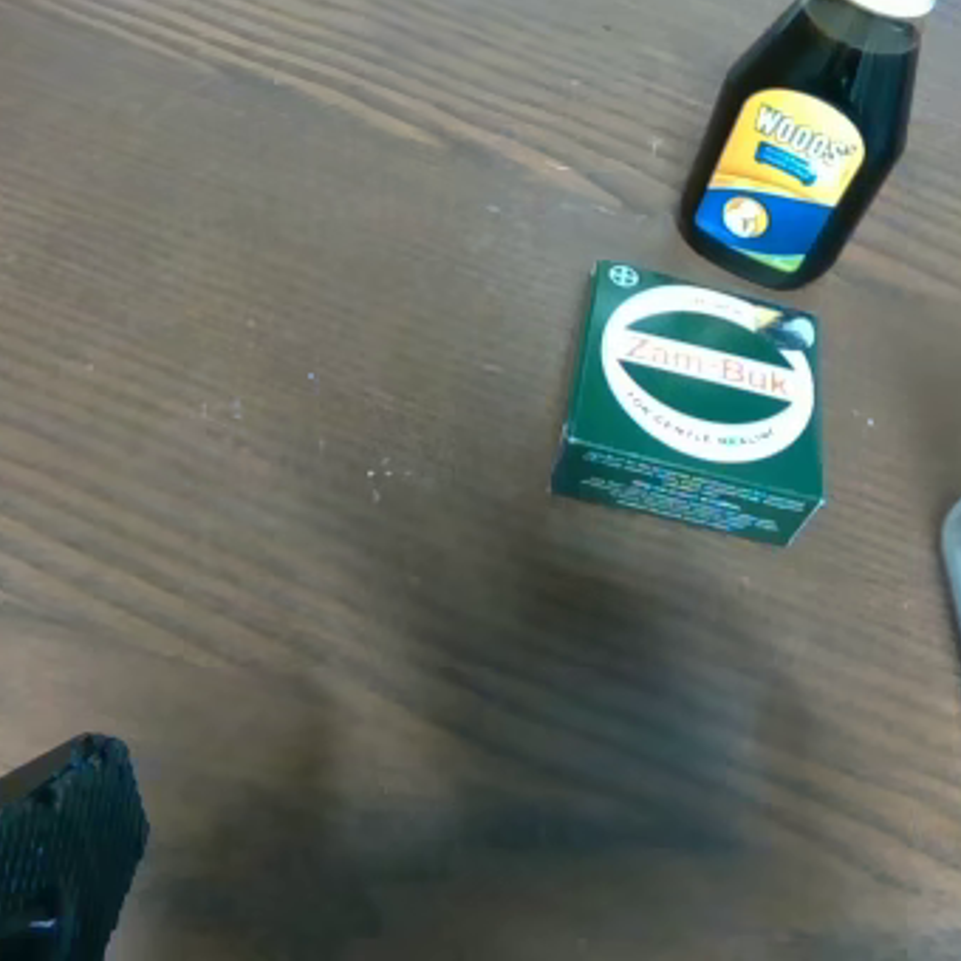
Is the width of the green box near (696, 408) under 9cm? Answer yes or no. yes
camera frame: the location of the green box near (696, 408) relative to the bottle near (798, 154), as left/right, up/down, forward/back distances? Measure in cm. left: 3, down: 7, back: 3
